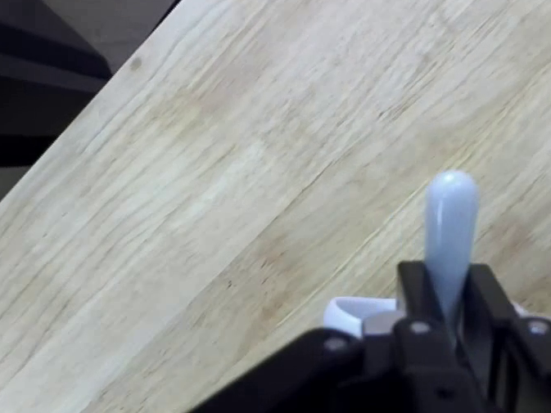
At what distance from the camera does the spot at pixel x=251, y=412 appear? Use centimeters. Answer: 9.9 centimeters
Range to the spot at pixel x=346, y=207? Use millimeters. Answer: 390 millimeters
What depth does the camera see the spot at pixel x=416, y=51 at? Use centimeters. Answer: 37.3 centimeters
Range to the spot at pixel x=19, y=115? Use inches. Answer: 31.0 inches
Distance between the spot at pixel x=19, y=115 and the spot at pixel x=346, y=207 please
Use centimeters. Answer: 54.8 centimeters
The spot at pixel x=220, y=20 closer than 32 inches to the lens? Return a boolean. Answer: true
